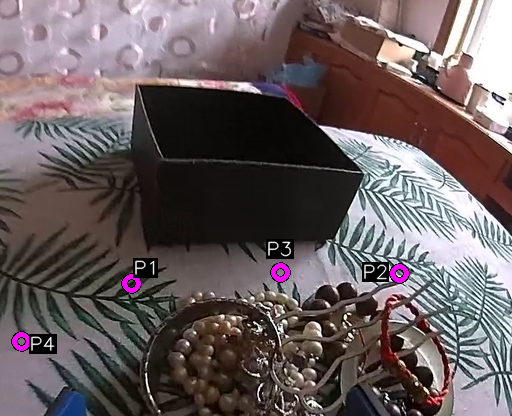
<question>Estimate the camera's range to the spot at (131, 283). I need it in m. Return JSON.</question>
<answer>{"answer_m": 0.187}</answer>
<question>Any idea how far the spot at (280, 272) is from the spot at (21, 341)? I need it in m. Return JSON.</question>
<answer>{"answer_m": 0.147}</answer>
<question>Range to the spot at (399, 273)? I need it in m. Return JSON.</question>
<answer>{"answer_m": 0.259}</answer>
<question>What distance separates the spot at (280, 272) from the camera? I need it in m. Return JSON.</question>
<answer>{"answer_m": 0.224}</answer>
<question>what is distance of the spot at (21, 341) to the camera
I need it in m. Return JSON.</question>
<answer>{"answer_m": 0.140}</answer>
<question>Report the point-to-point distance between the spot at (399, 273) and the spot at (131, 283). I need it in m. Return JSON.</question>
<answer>{"answer_m": 0.184}</answer>
